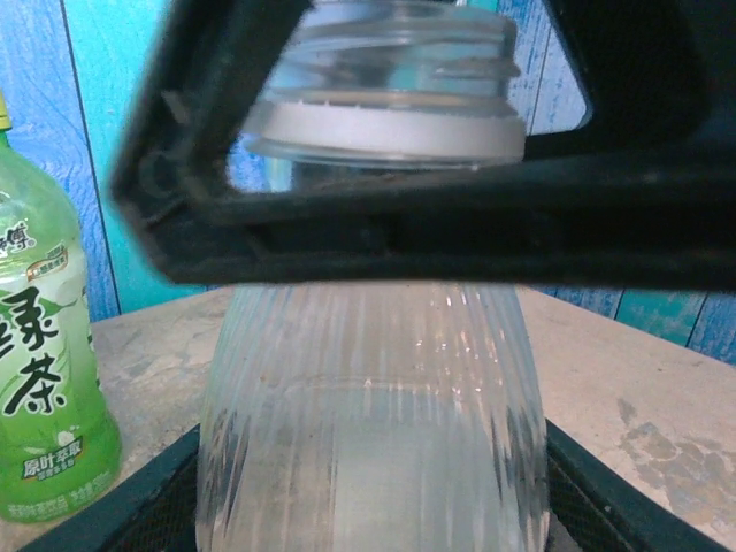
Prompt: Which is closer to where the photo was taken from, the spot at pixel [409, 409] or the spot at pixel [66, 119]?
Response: the spot at pixel [409, 409]

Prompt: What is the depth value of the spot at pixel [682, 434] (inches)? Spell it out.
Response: thirteen inches

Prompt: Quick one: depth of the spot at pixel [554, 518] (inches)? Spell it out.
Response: three inches

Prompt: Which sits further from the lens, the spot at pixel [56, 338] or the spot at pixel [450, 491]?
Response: the spot at pixel [56, 338]

